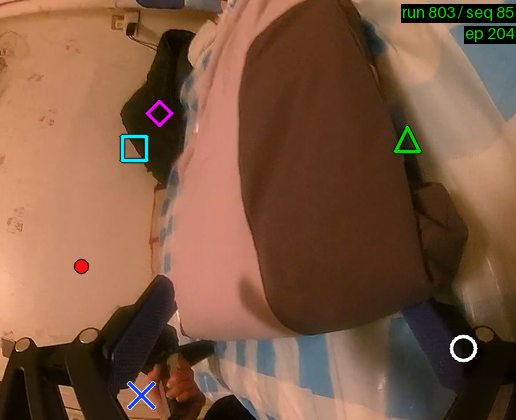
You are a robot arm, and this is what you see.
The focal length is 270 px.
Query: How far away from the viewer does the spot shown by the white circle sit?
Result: 6 cm
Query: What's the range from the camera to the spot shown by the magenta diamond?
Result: 94 cm
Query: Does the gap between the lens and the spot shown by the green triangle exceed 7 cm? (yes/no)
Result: yes
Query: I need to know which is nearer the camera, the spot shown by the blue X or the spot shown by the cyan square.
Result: the spot shown by the blue X
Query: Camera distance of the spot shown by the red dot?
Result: 89 cm
